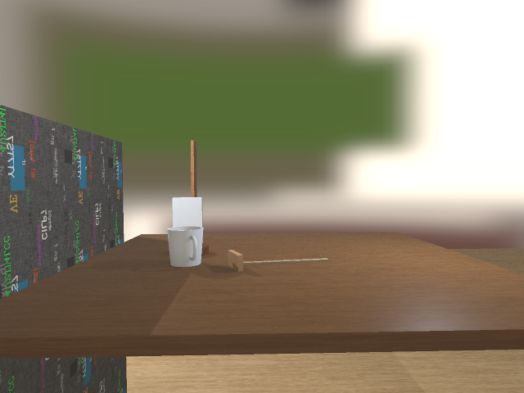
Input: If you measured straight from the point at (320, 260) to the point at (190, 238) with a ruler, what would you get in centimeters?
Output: 36 centimetres
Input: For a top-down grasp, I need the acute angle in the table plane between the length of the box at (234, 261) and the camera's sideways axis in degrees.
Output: 66 deg
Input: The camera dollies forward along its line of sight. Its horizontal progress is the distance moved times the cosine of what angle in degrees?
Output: 2 deg
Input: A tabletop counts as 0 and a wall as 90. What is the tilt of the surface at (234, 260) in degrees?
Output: 90 deg
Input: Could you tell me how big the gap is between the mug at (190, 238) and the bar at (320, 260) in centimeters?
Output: 9 centimetres
